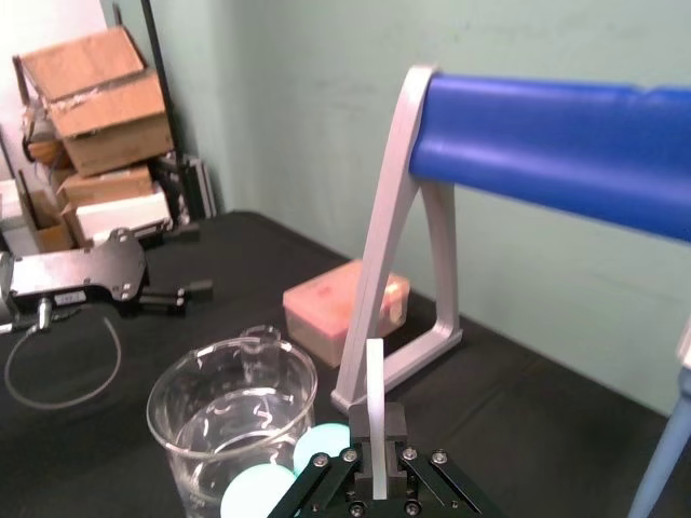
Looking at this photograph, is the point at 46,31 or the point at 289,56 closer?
the point at 289,56

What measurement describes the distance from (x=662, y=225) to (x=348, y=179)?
0.838m

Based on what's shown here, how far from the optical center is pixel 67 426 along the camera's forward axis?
0.370m

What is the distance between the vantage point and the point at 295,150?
3.750 ft

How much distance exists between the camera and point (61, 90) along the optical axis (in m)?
1.463

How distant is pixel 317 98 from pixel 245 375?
0.845m

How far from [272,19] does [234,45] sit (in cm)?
23.1

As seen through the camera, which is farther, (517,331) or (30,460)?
(517,331)

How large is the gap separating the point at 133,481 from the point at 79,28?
100.33 inches

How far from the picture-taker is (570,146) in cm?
23.0

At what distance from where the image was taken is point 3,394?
1.333 feet

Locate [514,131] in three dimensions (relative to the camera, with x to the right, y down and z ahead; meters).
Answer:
(0.098, -0.080, 0.252)

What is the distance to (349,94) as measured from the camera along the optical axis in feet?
2.984

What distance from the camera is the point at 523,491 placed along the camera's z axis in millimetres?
306

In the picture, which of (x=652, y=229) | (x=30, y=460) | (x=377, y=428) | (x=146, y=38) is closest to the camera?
(x=377, y=428)

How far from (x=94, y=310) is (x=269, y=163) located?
2.713ft

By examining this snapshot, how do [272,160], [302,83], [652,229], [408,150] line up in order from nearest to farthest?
1. [652,229]
2. [408,150]
3. [302,83]
4. [272,160]

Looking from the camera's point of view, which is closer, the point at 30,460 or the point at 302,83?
the point at 30,460

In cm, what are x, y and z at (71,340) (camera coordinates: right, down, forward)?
(-31.6, 8.5, 47.9)

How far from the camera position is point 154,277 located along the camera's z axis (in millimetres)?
605

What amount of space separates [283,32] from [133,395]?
922 millimetres

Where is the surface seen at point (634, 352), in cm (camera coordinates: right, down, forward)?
(42.1, 12.8, 62.3)

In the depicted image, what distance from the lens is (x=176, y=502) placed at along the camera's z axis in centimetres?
30.6
